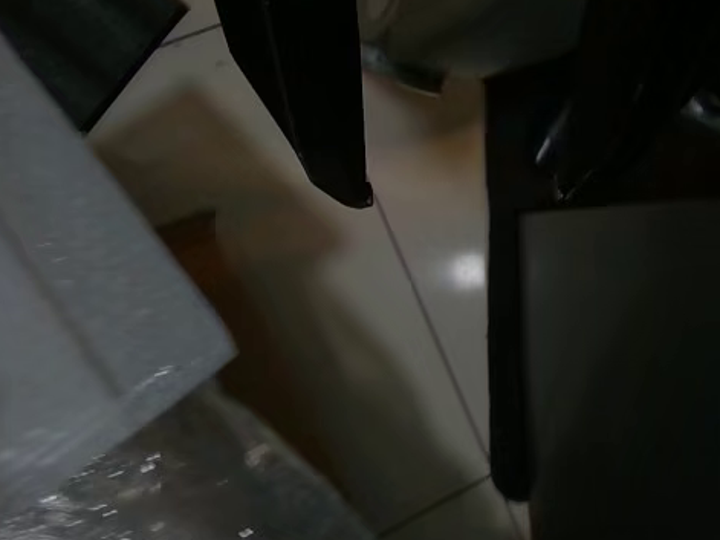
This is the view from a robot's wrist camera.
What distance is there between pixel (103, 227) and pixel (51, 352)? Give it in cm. 6.0
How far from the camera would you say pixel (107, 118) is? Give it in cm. 60.9
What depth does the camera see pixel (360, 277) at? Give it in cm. 66.5
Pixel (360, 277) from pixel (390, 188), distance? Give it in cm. 10.3
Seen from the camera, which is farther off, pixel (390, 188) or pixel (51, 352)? pixel (390, 188)
